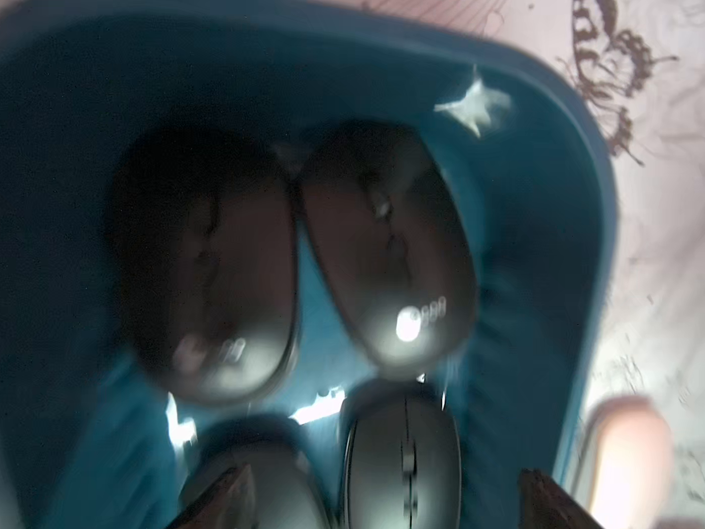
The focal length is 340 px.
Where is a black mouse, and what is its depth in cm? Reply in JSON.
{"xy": [385, 231], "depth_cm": 12.3}
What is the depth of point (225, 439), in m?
0.15
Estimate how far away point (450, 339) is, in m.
0.14
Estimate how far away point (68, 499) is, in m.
0.10
